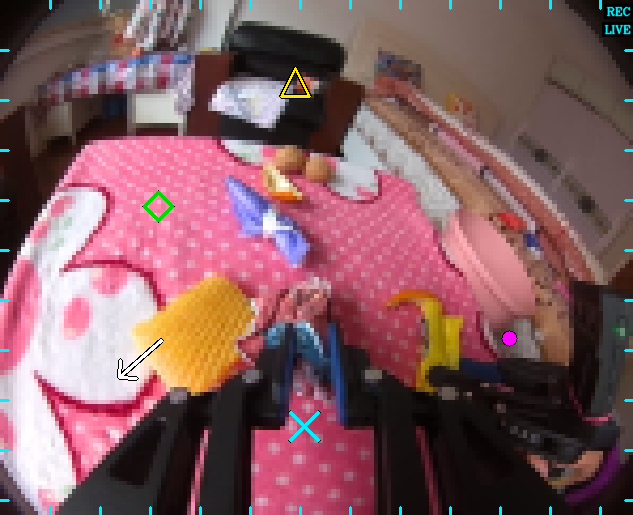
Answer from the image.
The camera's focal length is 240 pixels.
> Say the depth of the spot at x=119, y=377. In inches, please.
I'd say 4.0 inches.
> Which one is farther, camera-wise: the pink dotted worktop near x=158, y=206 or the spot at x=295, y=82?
The spot at x=295, y=82 is farther.
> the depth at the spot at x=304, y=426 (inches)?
Roughly 5.0 inches.
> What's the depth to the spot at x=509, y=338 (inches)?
Looks like 17.1 inches.
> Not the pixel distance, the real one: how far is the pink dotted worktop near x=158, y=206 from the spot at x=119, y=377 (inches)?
Straight line: 6.1 inches.
